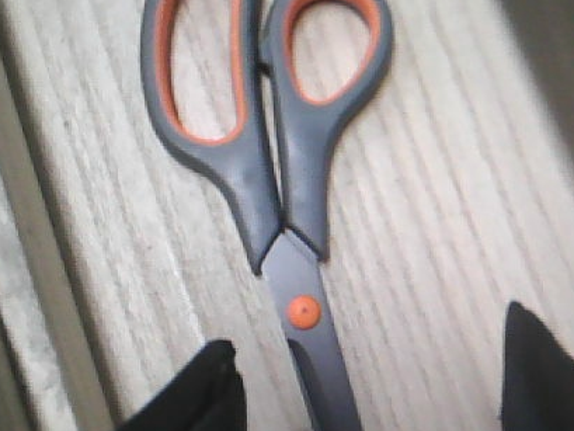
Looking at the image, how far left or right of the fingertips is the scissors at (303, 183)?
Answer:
Left: 2.2 cm
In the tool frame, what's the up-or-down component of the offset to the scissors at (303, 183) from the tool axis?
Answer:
Up: 0.4 cm
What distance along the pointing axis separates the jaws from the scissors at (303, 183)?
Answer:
Roughly 9.3 cm
